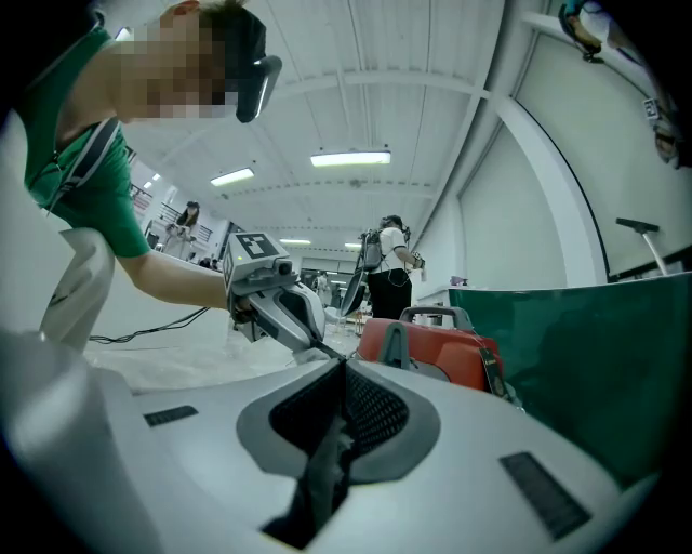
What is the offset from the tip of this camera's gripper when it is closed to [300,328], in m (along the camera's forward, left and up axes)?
(0.058, 0.042, 0.000)

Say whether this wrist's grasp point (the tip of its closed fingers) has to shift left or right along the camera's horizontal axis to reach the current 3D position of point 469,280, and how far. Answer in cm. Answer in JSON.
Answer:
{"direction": "right", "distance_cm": 172.4}

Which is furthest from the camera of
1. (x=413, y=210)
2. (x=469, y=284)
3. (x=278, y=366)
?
(x=413, y=210)

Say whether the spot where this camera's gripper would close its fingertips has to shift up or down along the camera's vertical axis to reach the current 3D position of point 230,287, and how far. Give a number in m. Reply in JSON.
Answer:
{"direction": "up", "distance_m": 0.042}

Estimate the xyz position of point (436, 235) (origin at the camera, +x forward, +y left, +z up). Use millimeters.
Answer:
(3085, -1859, 900)

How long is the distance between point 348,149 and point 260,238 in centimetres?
284.3

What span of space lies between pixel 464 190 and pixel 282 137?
310.1 centimetres

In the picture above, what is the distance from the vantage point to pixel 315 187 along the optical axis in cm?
318.4

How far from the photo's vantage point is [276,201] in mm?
3843

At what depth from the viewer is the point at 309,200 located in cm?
374.8

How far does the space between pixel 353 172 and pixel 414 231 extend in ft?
8.322

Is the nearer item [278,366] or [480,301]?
[480,301]

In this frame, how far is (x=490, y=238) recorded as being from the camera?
5.087 feet

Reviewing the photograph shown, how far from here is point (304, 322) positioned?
197 millimetres

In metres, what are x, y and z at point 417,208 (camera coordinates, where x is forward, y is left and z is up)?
(3.449, -1.653, 1.638)

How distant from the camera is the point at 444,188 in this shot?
101.08 inches

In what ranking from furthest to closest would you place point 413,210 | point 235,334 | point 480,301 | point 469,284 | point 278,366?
point 413,210 → point 469,284 → point 235,334 → point 278,366 → point 480,301

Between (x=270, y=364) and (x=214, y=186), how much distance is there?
15.272 ft

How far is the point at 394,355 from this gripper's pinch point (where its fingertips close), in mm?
105

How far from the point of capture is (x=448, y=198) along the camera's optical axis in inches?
96.97

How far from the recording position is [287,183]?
316.9 centimetres

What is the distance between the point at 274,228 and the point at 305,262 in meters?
1.670

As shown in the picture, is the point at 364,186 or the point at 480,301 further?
the point at 364,186

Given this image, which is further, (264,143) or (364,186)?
(364,186)

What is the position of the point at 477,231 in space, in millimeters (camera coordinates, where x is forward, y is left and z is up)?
(1846, -1796, 656)

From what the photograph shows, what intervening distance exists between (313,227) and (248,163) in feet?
9.099

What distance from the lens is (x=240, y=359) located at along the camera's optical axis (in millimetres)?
914
